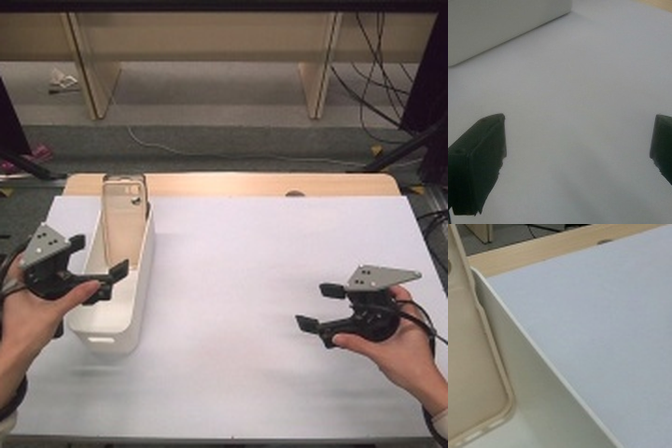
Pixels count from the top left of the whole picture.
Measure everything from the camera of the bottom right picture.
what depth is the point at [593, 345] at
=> The point at [593, 345] sits about 34.2 cm away.
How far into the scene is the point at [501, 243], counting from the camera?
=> Depth: 178.9 cm.
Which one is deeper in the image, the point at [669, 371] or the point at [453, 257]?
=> The point at [669, 371] is more distant.
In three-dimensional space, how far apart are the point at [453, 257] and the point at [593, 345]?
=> That's roughly 17.2 cm.
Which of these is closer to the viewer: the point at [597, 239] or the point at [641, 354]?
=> The point at [641, 354] sits closer.
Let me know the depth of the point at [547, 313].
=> Looks like 37.3 cm.
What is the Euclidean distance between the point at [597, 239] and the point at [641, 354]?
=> Close to 29.4 cm.
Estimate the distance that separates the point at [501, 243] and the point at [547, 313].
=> Around 153.6 cm.
